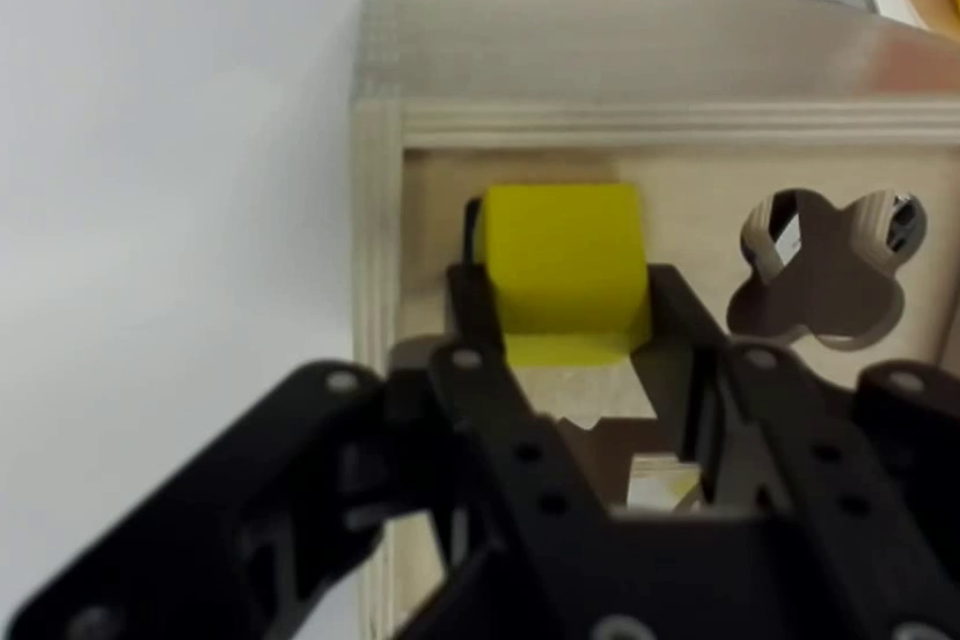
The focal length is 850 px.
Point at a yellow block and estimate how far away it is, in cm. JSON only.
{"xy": [564, 251], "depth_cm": 16.0}
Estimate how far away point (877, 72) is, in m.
0.167
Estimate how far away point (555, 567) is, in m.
0.078
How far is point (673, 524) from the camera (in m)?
0.095
